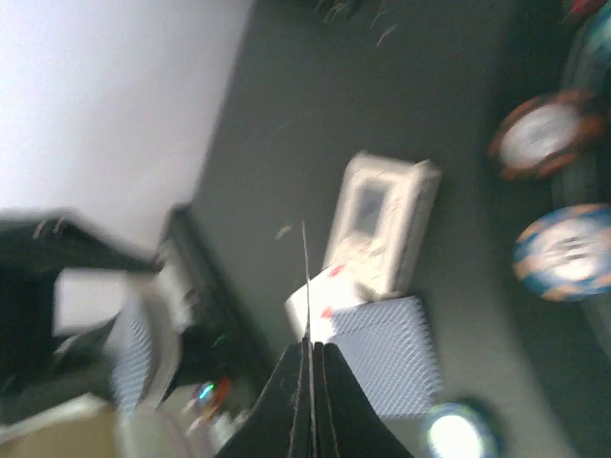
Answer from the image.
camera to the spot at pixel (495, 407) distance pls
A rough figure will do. About 21cm
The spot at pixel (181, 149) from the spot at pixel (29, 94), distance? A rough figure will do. About 21cm
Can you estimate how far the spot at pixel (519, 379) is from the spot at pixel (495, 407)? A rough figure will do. About 2cm
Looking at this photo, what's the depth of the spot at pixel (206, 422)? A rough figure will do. About 45cm
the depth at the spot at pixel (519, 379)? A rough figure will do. About 20cm
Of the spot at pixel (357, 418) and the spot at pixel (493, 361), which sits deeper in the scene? The spot at pixel (493, 361)
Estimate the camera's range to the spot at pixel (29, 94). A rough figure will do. About 48cm
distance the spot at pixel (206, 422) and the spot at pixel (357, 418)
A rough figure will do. About 46cm
